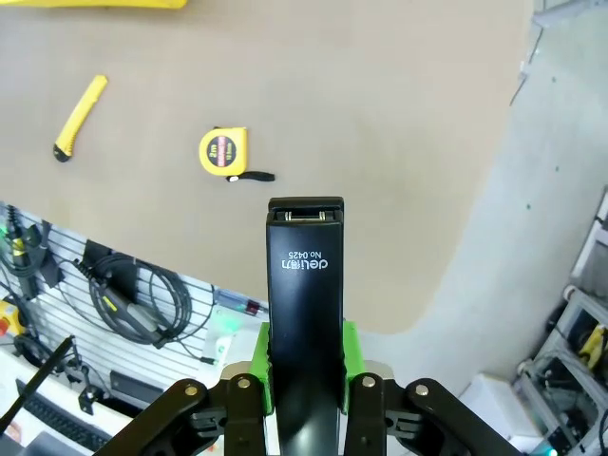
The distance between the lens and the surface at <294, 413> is 13.2cm.
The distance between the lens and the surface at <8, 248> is 62.5cm.
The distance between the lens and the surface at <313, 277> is 12.2cm.
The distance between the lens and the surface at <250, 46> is 38.1cm.
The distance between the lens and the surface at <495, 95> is 38.7cm.
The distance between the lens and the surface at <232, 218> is 45.3cm.
